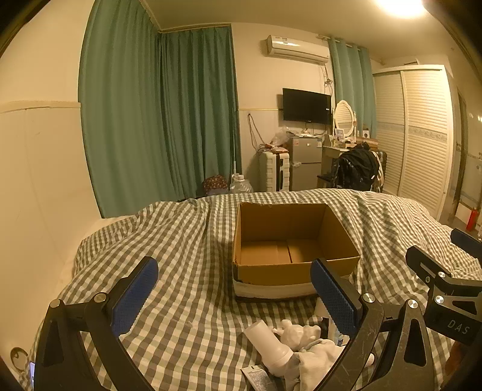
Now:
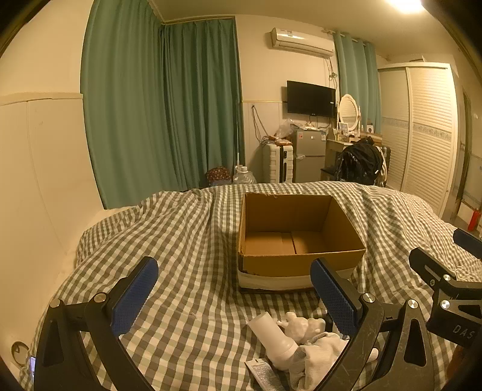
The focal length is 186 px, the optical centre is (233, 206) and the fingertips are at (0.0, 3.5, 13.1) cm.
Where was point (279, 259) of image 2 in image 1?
[274, 268]
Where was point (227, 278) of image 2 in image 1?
[223, 287]
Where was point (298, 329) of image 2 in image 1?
[293, 336]
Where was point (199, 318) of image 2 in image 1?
[195, 326]
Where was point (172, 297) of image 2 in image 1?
[169, 306]
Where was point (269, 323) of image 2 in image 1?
[265, 330]
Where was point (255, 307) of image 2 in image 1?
[251, 315]
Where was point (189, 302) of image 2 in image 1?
[185, 311]
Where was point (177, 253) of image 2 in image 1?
[174, 263]
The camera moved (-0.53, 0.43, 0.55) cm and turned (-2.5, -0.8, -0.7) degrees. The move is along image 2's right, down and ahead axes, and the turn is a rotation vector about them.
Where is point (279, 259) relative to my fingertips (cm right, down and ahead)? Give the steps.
In image 1: (274, 268)
Lens distortion: small
With the camera's turn undone = (274, 268) rotated by (2.5, 0.8, 0.7) degrees = (275, 260)
Parallax in x = 275 - 279 = -4 px, too small to triangulate
Depth by eye ≈ 25.9 cm
Right of the camera ≈ 6.7 cm
Down from the camera ≈ 7.9 cm
From the fingertips = (right, down, depth) - fingertips = (6.7, 7.9, 25.9) - (0.0, 3.5, 13.1) = (6.7, 4.4, 12.8) cm
Between the fingers? no
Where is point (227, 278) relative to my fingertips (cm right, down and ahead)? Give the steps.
In image 1: (223, 287)
Lens distortion: small
With the camera's turn undone = (223, 287) rotated by (2.5, 0.8, 0.7) degrees = (225, 277)
Parallax in x = 225 - 227 = -2 px, too small to triangulate
Depth by eye ≈ 32.4 cm
Right of the camera ≈ -1.1 cm
Down from the camera ≈ 13.3 cm
From the fingertips = (right, down, depth) - fingertips = (-1.1, 13.3, 32.4) - (0.0, 3.5, 13.1) = (-1.1, 9.8, 19.3) cm
Between the fingers? no
